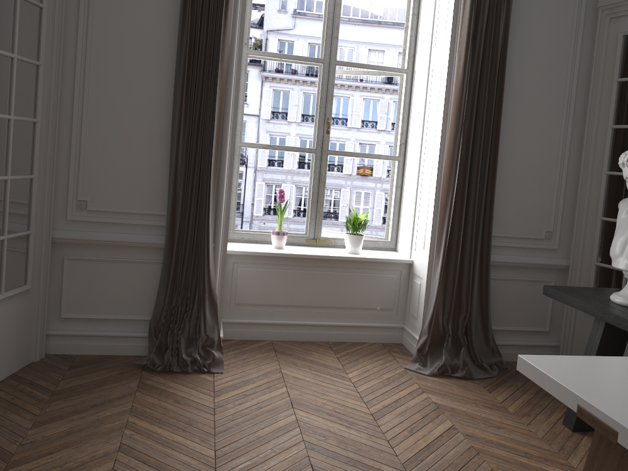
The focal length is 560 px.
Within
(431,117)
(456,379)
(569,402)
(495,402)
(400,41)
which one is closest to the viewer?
(569,402)

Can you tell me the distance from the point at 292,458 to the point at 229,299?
1736 millimetres

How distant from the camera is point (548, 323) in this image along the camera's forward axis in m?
4.40

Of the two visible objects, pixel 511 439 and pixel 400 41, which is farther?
pixel 400 41

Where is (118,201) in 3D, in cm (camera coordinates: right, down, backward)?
(-129, -23, -369)

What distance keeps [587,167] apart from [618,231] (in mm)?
999

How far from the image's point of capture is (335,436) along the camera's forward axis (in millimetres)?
2987

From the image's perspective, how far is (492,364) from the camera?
13.5 ft

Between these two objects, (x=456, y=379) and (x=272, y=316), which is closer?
(x=456, y=379)

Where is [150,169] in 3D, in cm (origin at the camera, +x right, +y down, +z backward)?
(-109, -44, -369)

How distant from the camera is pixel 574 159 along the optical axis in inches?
167

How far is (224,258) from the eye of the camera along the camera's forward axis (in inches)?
152

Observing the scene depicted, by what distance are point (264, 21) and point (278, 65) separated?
1.95 feet

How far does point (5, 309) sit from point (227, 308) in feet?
5.03

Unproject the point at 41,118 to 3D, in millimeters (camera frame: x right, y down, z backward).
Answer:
(-1640, -703, -3321)

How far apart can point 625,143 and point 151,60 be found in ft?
10.9

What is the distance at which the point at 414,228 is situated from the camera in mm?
4455

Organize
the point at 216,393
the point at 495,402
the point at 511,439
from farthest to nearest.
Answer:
the point at 495,402
the point at 216,393
the point at 511,439

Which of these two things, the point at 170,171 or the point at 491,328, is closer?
the point at 170,171

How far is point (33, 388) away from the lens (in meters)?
3.23

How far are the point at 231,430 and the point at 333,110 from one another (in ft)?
17.2

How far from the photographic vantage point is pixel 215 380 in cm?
355

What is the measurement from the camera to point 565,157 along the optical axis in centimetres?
423
